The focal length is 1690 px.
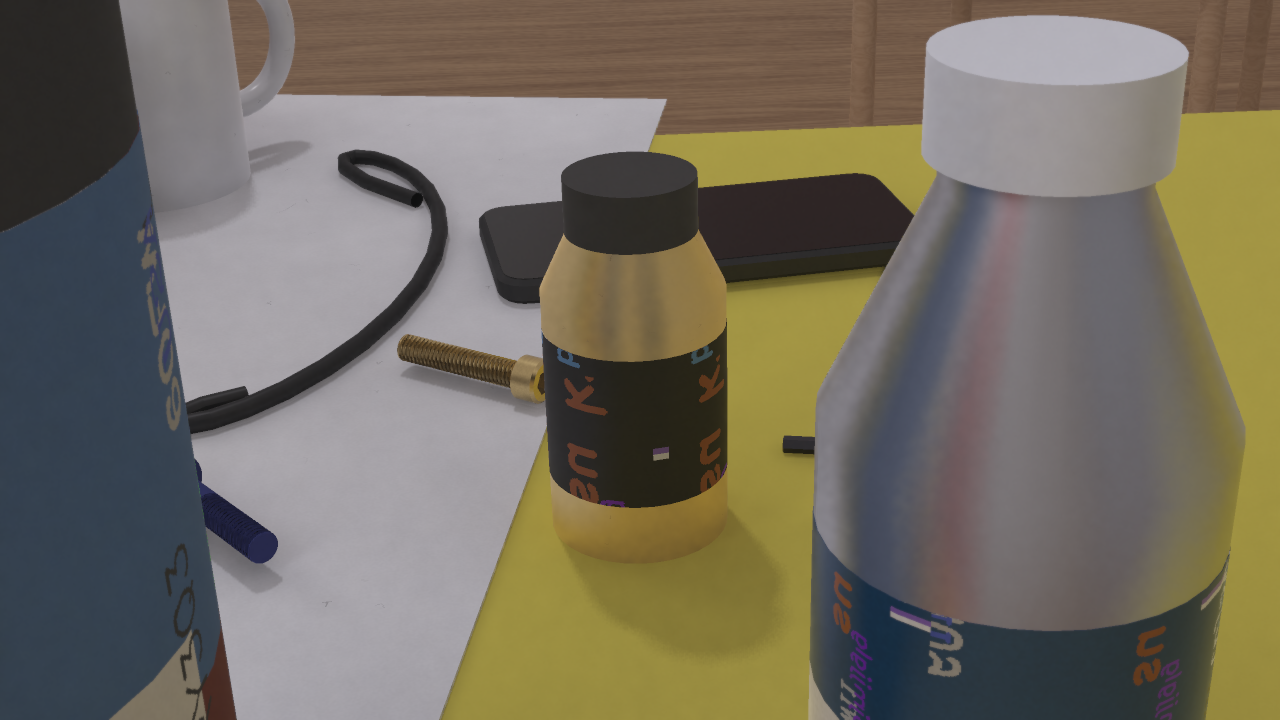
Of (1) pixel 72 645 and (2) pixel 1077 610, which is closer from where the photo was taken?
(1) pixel 72 645

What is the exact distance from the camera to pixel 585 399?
37.4 centimetres

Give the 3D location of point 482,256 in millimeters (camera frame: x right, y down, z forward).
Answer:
(-52, -34, 557)

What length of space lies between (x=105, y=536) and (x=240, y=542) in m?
0.207

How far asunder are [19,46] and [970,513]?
4.51 inches

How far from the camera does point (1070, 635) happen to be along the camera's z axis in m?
0.202

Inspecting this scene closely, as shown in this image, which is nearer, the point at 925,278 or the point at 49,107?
the point at 49,107

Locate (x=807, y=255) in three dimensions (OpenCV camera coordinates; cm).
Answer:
(5.3, -3.3, 53.2)

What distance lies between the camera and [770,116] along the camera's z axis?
9.209 ft

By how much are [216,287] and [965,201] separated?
382 millimetres

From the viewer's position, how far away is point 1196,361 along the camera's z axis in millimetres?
202

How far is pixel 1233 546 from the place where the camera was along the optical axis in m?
0.389

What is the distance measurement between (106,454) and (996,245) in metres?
0.102

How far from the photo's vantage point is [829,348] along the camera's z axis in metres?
0.490

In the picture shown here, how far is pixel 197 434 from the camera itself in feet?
1.476

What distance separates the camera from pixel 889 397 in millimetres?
205

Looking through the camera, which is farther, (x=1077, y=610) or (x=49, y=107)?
(x=1077, y=610)
